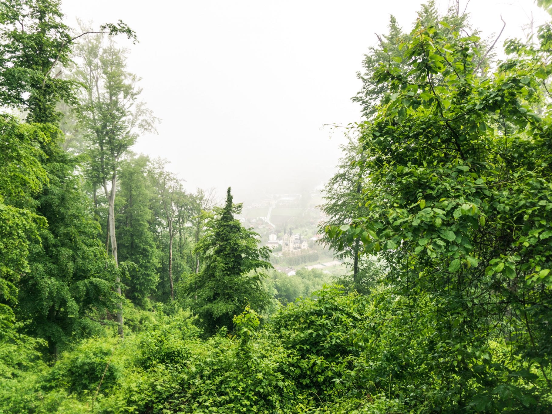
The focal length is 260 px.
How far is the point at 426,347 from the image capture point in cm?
282

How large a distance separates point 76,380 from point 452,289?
9321 mm

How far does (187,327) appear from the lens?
1007cm

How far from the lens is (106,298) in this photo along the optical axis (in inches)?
414

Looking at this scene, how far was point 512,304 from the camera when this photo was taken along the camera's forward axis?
2.22 meters

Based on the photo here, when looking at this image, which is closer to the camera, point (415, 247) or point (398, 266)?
point (415, 247)

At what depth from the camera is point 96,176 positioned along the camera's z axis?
51.8ft

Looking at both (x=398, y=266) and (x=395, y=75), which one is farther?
(x=398, y=266)

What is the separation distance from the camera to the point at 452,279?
288 centimetres

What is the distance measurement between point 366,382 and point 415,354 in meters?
1.13

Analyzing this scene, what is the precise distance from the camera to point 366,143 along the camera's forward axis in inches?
112

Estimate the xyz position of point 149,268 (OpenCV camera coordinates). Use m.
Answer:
(-9.74, 4.70, 19.53)

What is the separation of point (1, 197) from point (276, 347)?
714 centimetres

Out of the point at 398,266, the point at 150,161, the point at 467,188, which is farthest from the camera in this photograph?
the point at 150,161

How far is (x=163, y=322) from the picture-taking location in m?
9.86

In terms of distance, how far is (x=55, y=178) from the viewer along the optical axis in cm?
920

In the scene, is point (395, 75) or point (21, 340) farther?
point (21, 340)

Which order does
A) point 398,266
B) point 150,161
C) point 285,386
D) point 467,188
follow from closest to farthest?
point 467,188
point 398,266
point 285,386
point 150,161

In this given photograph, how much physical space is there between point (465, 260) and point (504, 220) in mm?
820

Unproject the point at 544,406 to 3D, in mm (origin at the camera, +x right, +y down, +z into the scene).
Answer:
(2125, 1576, 2034)

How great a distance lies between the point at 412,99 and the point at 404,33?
11.6 metres

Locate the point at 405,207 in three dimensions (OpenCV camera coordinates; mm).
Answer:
(1216, 8, 2407)

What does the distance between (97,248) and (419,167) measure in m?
12.1
